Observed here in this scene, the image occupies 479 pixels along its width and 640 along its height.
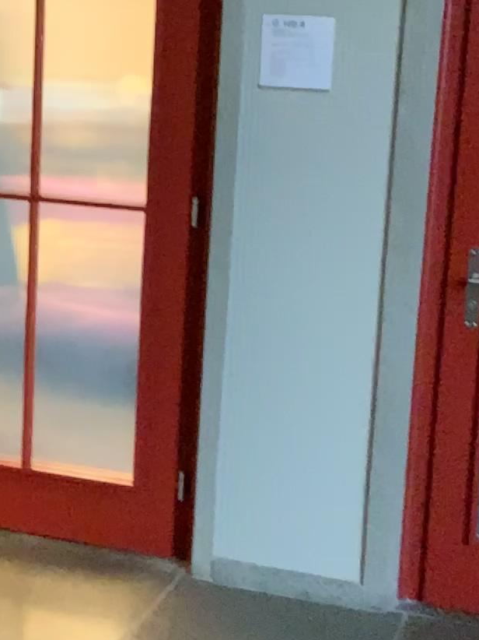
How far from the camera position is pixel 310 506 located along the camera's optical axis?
12.2 feet

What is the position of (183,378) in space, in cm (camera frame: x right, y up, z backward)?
(-17, -18, -383)

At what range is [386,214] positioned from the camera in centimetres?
349

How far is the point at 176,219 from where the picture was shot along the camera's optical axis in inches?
147

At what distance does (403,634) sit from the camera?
349 cm

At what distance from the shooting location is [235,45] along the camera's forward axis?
11.6 ft

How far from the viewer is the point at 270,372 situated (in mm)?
3667

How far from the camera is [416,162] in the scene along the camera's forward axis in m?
3.48

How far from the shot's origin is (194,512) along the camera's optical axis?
384 cm

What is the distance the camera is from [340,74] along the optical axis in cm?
345
